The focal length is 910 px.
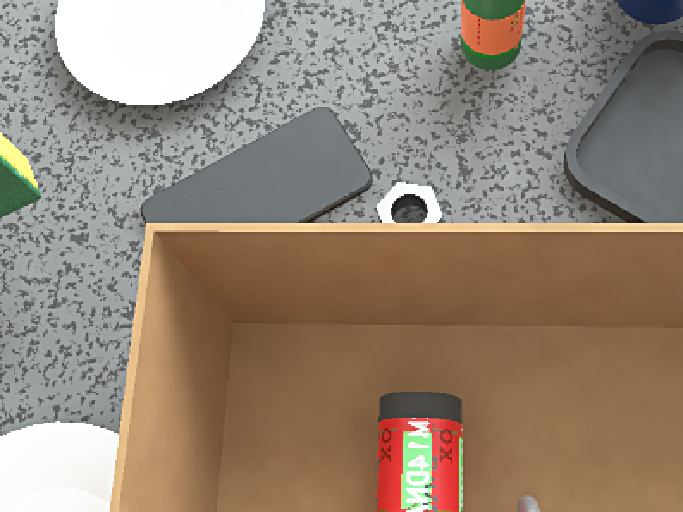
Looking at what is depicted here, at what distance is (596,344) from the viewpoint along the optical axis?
57.1 centimetres

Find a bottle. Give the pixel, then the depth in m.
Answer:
[418, 505], 0.503 m

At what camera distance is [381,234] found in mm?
439

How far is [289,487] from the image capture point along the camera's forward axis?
56.5cm

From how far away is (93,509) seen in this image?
57.5 centimetres

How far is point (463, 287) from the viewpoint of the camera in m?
0.511

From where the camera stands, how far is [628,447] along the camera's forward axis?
1.796ft
